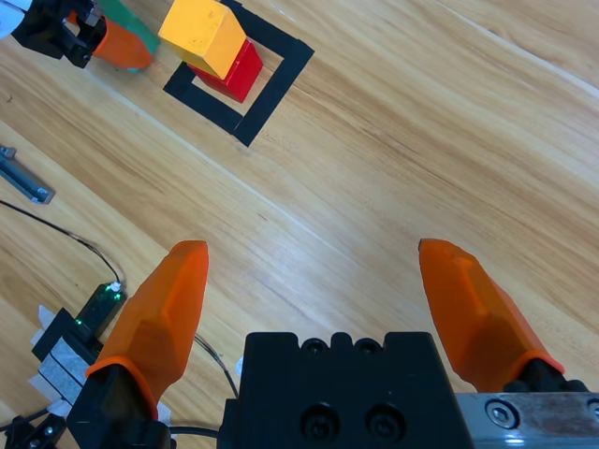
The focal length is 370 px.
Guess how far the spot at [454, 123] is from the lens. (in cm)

Roughly 29.9 centimeters

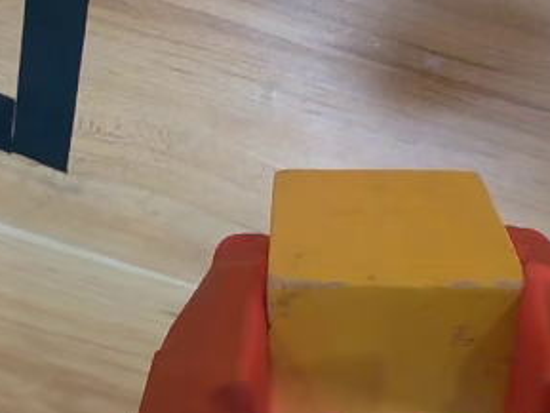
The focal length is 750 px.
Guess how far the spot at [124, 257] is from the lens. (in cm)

Roughly 26.8 centimeters

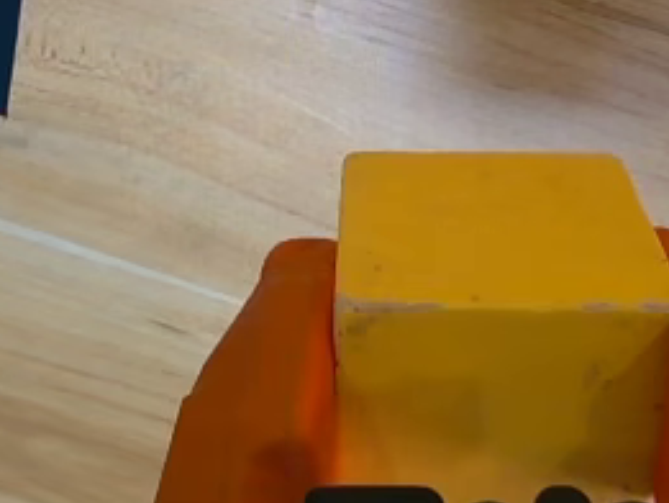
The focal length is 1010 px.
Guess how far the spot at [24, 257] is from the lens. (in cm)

Roughly 25.5 centimeters

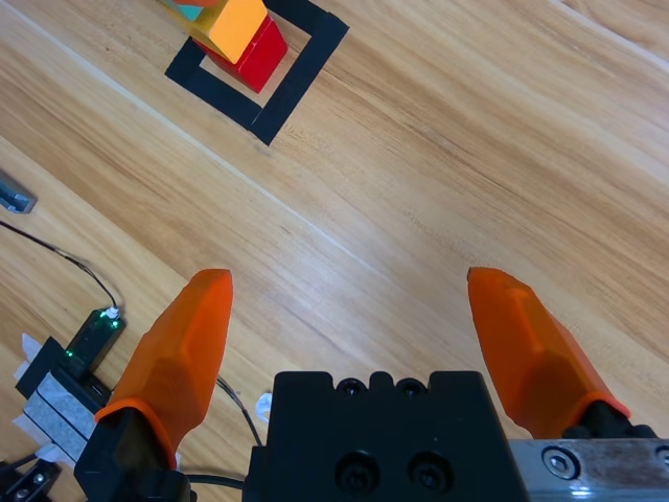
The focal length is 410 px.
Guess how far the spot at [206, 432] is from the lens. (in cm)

Roughly 31.5 centimeters

